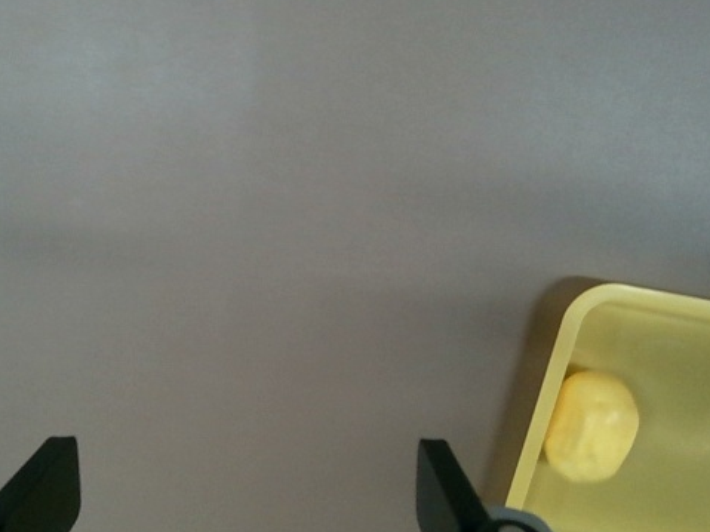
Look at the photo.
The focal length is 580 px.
Input: How long do you think the potato at pixel x=592, y=424 is?
A) 0.089 m
B) 0.036 m
C) 0.057 m
Output: A
